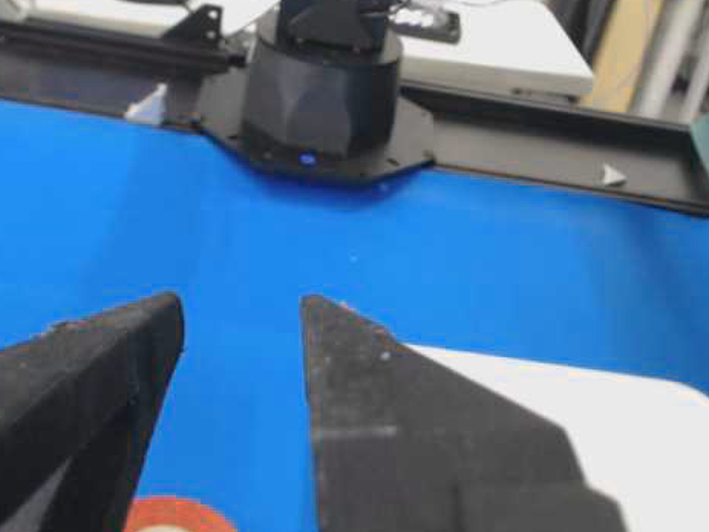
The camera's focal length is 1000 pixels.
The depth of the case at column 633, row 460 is 48.3 cm.
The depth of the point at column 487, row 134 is 87.4 cm.
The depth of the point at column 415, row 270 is 67.3 cm.
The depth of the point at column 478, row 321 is 63.7 cm.
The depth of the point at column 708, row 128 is 85.1 cm.
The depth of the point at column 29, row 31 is 88.2 cm.
